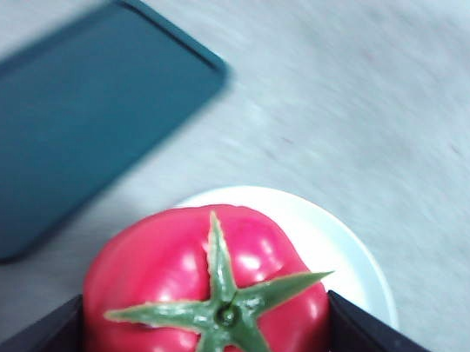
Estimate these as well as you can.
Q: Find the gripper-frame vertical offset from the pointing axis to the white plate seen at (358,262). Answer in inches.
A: down 2.8 inches
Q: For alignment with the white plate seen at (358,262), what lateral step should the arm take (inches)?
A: right 4.4 inches
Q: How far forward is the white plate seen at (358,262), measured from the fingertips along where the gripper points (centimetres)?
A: ~16.2 centimetres
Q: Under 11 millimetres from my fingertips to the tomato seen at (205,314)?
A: no
